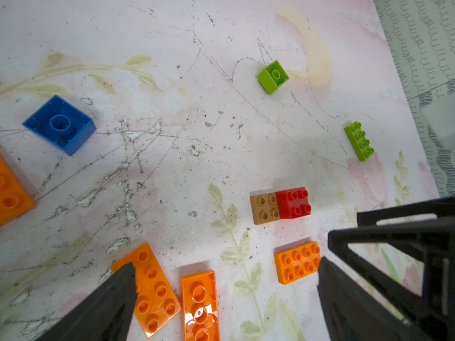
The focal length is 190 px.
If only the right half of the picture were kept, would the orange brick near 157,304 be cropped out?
Yes
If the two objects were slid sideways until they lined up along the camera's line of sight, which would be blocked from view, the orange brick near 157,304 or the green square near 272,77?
The green square
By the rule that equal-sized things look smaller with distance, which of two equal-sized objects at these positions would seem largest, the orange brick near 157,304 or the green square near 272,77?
The orange brick
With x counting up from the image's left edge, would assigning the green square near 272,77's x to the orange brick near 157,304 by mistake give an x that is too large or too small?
Too large
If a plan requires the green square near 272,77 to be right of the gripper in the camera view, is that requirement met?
Yes
